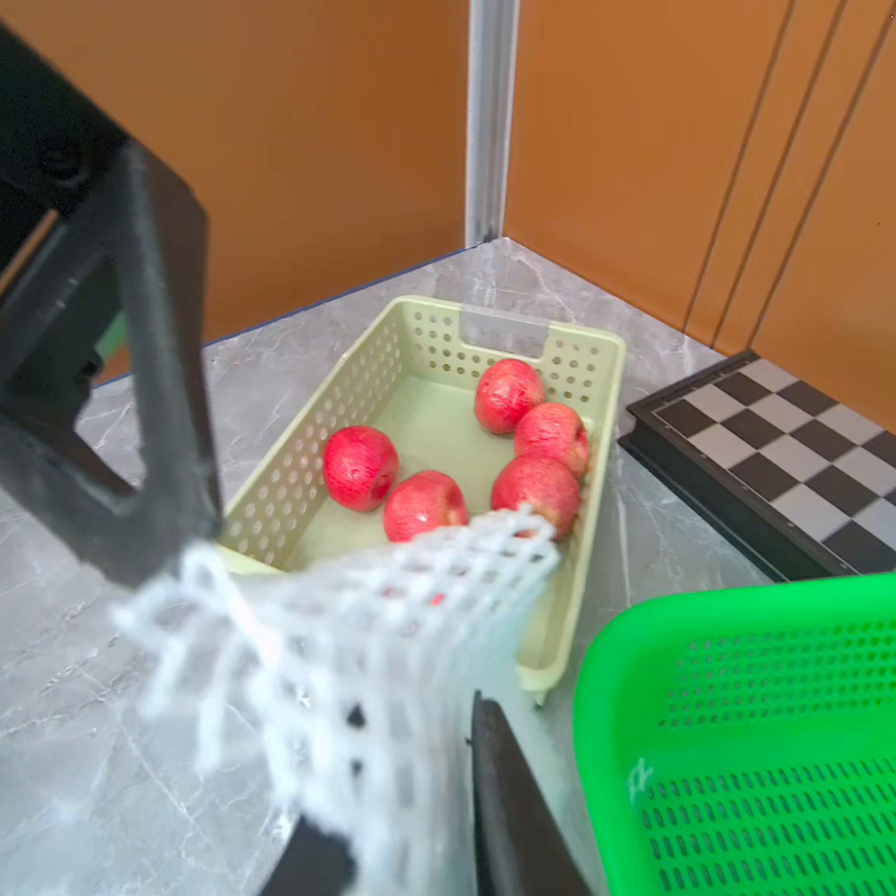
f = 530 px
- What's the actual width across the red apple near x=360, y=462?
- about 5.9 centimeters
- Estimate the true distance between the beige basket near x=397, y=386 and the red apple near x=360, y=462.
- about 14.7 centimeters
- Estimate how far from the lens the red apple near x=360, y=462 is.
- about 40.1 centimeters
